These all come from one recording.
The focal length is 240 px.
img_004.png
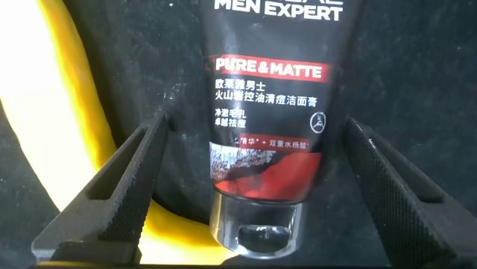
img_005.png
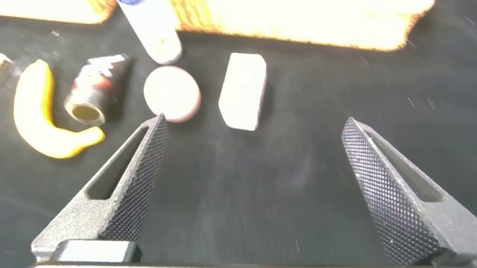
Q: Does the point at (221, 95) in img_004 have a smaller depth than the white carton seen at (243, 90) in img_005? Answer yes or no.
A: Yes
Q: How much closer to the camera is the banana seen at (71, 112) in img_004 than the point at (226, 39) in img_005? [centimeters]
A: 27 cm
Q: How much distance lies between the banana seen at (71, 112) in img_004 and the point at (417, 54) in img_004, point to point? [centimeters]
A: 16 cm
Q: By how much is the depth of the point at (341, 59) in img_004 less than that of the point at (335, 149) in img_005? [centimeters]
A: 18 cm
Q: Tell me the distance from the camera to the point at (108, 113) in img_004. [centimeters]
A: 13 cm
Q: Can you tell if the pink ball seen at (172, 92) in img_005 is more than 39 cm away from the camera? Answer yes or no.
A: No
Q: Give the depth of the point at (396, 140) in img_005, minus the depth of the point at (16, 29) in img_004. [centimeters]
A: 19 cm
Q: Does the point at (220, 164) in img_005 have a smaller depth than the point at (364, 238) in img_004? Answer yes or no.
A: No
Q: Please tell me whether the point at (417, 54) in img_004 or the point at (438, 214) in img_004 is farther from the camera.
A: The point at (417, 54) in img_004
